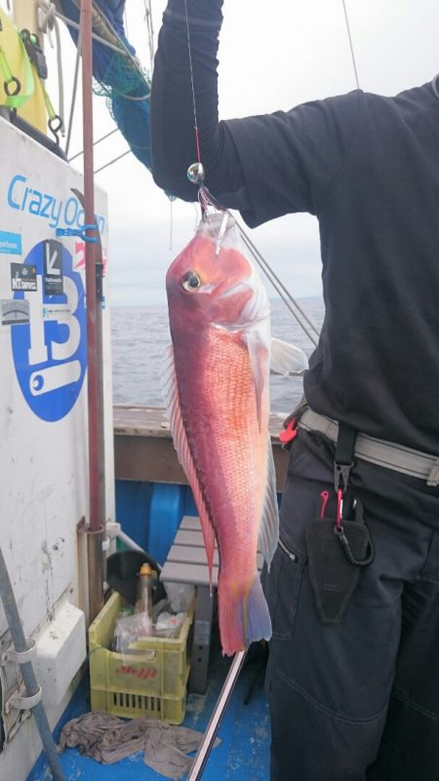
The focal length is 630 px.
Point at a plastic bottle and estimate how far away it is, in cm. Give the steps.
Position in the image: (145, 591)
Endpoints: (146, 564), (151, 626)
Size in the image = √((151 − 146)² + (626 − 564)²) = 62 px
Real size ≈ 18.8 cm
Distance from the camera = focal length × real size ÷ size in the image = 630 × 18.8 ÷ 62 = 191.0 cm
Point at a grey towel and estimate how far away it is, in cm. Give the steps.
Position in the image: (133, 740)
Endpoints: (62, 730), (215, 746)
Size in the image = √((215 − 62)² + (746 − 730)²) = 154 px
Real size ≈ 40.2 cm
Distance from the camera = focal length × real size ÷ size in the image = 630 × 40.2 ÷ 154 = 164.5 cm
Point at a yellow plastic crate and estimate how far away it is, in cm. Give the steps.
Position in the image: (139, 671)
Endpoints: (89, 631), (184, 709)
Size in the image = √((184 − 89)² + (709 − 631)²) = 123 px
Real size ≈ 33.6 cm
Distance from the camera = focal length × real size ÷ size in the image = 630 × 33.6 ÷ 123 = 172.1 cm
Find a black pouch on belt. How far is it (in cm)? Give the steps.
Position in the image: (337, 562)
Endpoints: (327, 623), (357, 501)
Size in the image = √((357 − 327)² + (623 − 501)²) = 126 px
Real size ≈ 22.2 cm
Distance from the camera = focal length × real size ÷ size in the image = 630 × 22.2 ÷ 126 = 111.0 cm
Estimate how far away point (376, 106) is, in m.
1.076
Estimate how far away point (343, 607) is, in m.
1.119
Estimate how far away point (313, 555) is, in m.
1.134
